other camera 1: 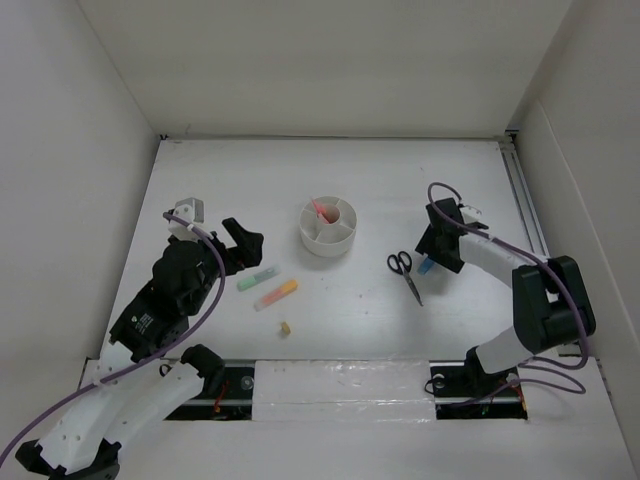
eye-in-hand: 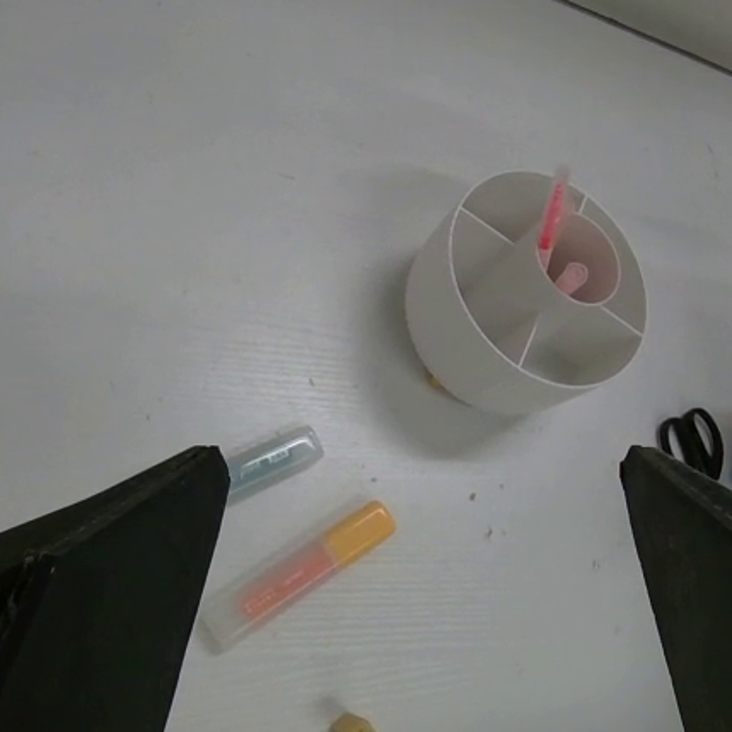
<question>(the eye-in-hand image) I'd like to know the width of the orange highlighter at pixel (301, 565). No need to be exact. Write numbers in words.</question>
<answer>Three centimetres</answer>
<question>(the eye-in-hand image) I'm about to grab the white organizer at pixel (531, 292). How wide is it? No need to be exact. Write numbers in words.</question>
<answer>Sixteen centimetres</answer>
